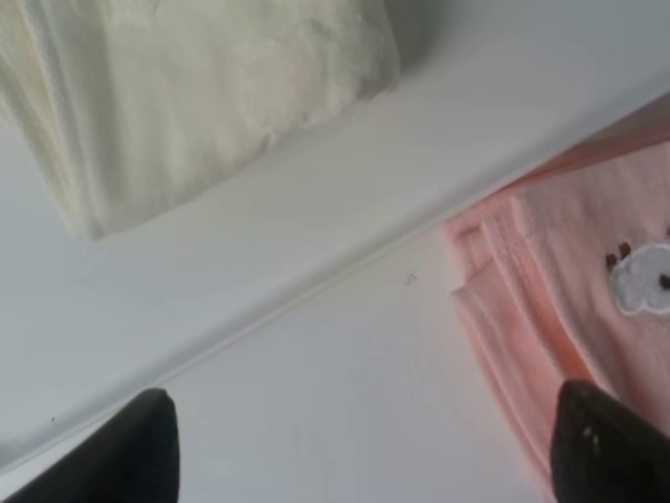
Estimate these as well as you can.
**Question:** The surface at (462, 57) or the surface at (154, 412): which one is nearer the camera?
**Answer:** Between the surface at (154, 412) and the surface at (462, 57), the nearer to the camera turns out to be the surface at (154, 412).

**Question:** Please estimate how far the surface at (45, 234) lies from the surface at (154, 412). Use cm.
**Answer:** Measured in 3D, the distance from the surface at (45, 234) to the surface at (154, 412) is 18.5 centimetres.

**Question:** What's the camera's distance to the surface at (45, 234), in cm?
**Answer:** Seen from the camera, the surface at (45, 234) lies at a depth of 25.9 centimetres.

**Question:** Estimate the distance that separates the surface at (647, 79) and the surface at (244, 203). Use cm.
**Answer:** distance from the surface at (647, 79) to the surface at (244, 203) is roughly 15.9 centimetres

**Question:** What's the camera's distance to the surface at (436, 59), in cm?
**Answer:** Measured from the camera, the surface at (436, 59) is 24.1 centimetres away.

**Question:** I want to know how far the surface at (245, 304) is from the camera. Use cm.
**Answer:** The camera sees the surface at (245, 304) at a depth of 25.9 centimetres.

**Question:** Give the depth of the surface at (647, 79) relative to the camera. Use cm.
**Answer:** The surface at (647, 79) appears at a camera distance of 23.9 centimetres.

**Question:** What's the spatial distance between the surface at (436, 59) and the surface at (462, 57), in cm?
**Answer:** Taking depth into account, the surface at (436, 59) and the surface at (462, 57) are 1.0 centimetres apart.

